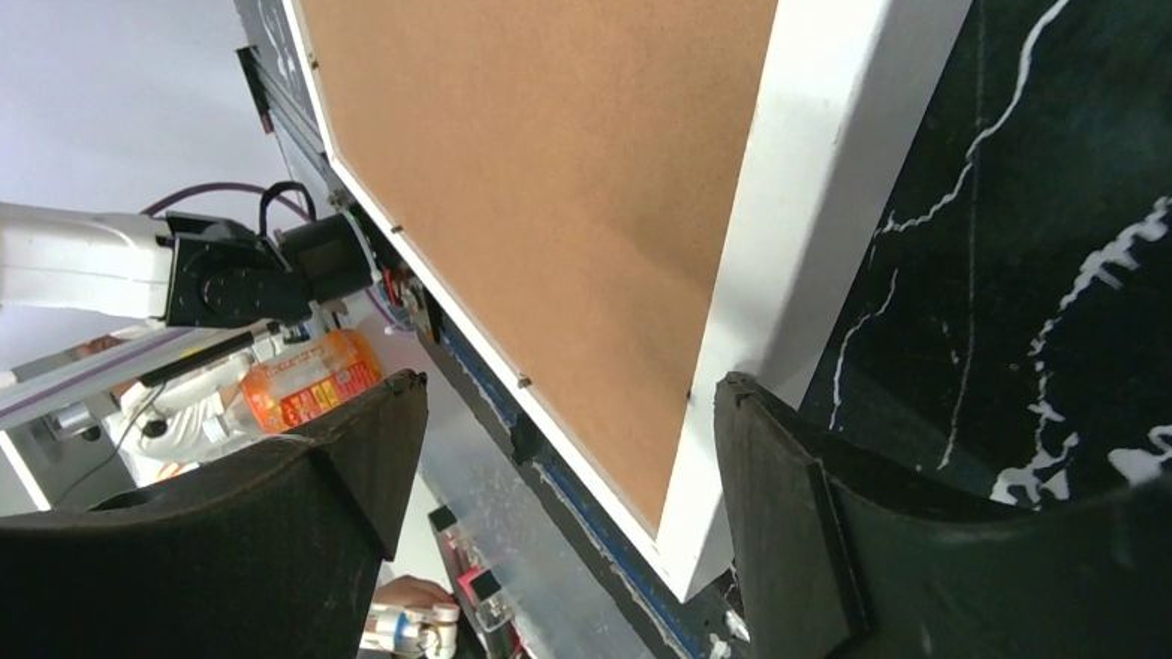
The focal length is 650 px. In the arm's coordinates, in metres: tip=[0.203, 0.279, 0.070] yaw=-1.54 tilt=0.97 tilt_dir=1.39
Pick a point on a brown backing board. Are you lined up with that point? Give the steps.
Brown backing board: pixel (544, 66)
Where the gripper would land if lowered vertically: (696, 316)
Error right in the picture ≈ -0.068 m
Error up in the picture ≈ 0.044 m
Picture right, in the arm's axes = (cos(yaw), sin(yaw)) = (cos(-1.54), sin(-1.54)) = (0.031, -1.000)
Picture up, in the arm's axes = (-sin(yaw), cos(yaw)) = (1.000, 0.031)
Move = error right * picture right + error up * picture up = -0.068 * (0.031, -1.000) + 0.044 * (1.000, 0.031) = (0.042, 0.069) m
New position = tip + move = (0.203, 0.279) + (0.042, 0.069) = (0.245, 0.348) m
Distance to move = sqrt(0.042^2 + 0.069^2) = 0.081 m
Lined up (within 0.02 m)? 0.081 >= 0.02, so no
